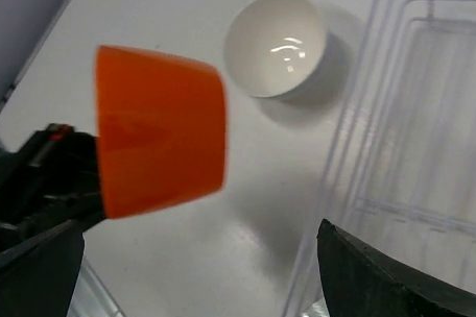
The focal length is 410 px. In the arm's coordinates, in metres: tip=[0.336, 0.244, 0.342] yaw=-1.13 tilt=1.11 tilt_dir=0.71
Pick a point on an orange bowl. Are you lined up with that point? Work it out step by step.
Orange bowl: at (161, 101)
Spot straight below the gripper: (355, 242)
Gap right in the image ≈ -0.056 m
Gap up in the image ≈ 0.076 m
Image right, in the arm's axes = (cos(yaw), sin(yaw)) = (cos(-1.13), sin(-1.13)) = (0.427, -0.904)
Image up, in the arm's axes = (-sin(yaw), cos(yaw)) = (0.904, 0.427)
Move = gap right * image right + gap up * image up = -0.056 * (0.427, -0.904) + 0.076 * (0.904, 0.427) = (0.045, 0.083) m
Target = tip + move = (0.336, 0.244) + (0.045, 0.083) = (0.381, 0.327) m
Length of the move = sqrt(0.045^2 + 0.083^2) = 0.094 m
Lined up (within 0.02 m)? 0.094 >= 0.02, so no
